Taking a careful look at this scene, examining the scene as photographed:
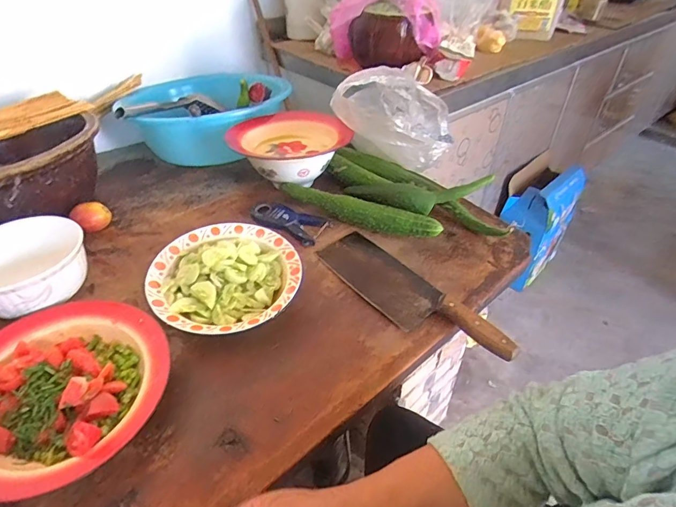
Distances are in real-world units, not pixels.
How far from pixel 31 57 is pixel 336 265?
1.27 metres

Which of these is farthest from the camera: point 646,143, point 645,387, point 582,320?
point 646,143

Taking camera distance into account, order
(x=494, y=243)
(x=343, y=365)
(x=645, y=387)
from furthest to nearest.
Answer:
(x=494, y=243) → (x=343, y=365) → (x=645, y=387)

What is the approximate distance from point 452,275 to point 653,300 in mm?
1251

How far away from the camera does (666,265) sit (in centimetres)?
162.4

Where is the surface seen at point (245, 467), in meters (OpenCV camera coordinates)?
(-0.096, 0.222, 0.437)

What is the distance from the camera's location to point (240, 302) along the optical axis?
584 mm

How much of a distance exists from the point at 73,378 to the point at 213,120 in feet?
1.91

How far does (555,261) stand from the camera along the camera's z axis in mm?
1757

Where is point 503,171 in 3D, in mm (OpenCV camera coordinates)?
(587, -290, 1491)

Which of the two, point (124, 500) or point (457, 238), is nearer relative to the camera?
point (124, 500)

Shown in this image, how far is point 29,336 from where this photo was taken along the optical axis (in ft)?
1.71

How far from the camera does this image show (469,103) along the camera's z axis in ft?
3.31

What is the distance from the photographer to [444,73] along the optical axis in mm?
969

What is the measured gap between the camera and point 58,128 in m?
0.83

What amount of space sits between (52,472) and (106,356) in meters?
0.14

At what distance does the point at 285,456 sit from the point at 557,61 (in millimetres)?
1241

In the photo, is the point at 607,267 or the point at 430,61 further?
the point at 607,267

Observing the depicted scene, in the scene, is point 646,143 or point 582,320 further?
point 646,143

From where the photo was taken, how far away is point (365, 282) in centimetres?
63.9

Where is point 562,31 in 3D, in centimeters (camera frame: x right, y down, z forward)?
(69.4, -68.7, 130.0)

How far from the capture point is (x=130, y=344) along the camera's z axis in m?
0.53

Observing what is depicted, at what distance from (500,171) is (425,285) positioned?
3.344 feet
